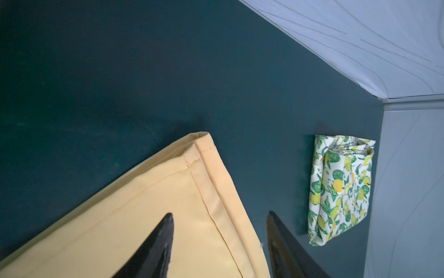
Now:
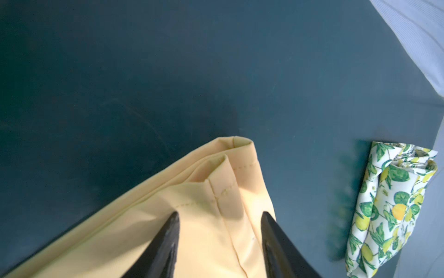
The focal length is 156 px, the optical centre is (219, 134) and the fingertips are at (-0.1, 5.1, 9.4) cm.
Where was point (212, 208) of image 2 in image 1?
[187, 173]
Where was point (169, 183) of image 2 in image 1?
[159, 161]
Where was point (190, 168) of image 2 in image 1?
[172, 152]
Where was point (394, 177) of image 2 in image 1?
[331, 159]
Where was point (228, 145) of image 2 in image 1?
[196, 137]
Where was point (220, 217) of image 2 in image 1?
[192, 180]
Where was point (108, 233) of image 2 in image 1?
[123, 191]
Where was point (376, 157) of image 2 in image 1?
[317, 146]
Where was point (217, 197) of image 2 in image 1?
[190, 167]
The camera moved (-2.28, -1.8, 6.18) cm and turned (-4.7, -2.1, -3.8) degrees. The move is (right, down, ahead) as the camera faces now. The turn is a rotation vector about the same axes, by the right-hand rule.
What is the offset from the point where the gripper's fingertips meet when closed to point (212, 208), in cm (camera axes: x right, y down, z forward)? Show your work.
Same point in image 1: (187, 173)
Lens distortion: small
Without the rotation = (187, 173) rotated by (4.7, 2.1, 3.8) degrees = (191, 157)
Shift in y = 157 − 208 = -51 px
Pixels from centre = 157 − 134 = 23 px
Depth = (focal length × move down − pixels from centre × move ahead) / shift = (156 × (-1.8) − 23 × 6.18) / (-51) = (-280.8 − 142.14) / (-51) = -422.94 / (-51) = 8.3 cm
Right of the camera ≈ -0.3 cm
Down from the camera ≈ 3.7 cm
From the fingertips = (right, down, depth) − fingertips = (-0.3, 3.7, 8.3) − (-0.1, 5.1, 9.4) = (-0.2, -1.4, -1.1) cm
Is that point where the fingertips would close? maybe
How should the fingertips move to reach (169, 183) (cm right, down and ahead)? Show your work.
Same point in image 1: (159, 161)
Lens distortion: small
Without the rotation = (159, 161) rotated by (4.7, 2.1, 3.8) degrees = (165, 144)
Shift in y = 144 − 183 = -39 px
Pixels from centre = 144 − 134 = 10 px
Depth = (focal length × move down − pixels from centre × move ahead) / shift = (156 × (-1.8) − 10 × 6.18) / (-39) = (-280.8 − 61.8) / (-39) = -342.6 / (-39) = 8.8 cm
Right of the camera ≈ -2.8 cm
Down from the camera ≈ 2.6 cm
From the fingertips = (right, down, depth) − fingertips = (-2.8, 2.6, 8.8) − (-0.1, 5.1, 9.4) = (-2.7, -2.5, -0.6) cm
Is that point where the fingertips would close? no
